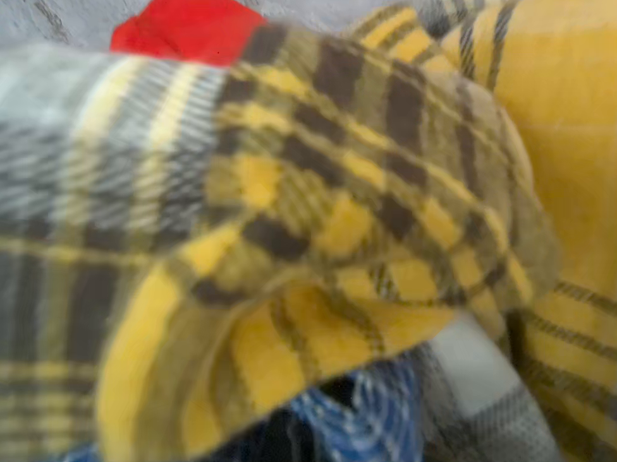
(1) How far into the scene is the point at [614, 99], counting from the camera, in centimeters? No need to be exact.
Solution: 8 cm.
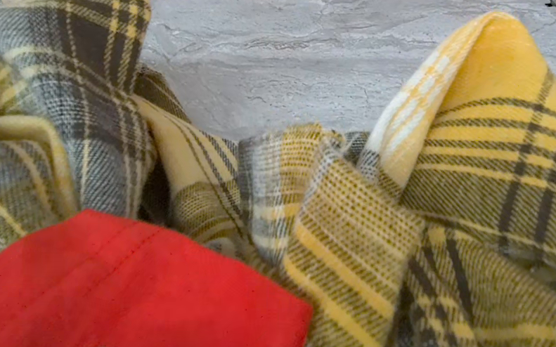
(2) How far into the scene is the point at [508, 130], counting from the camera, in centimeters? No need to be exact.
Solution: 14 cm.
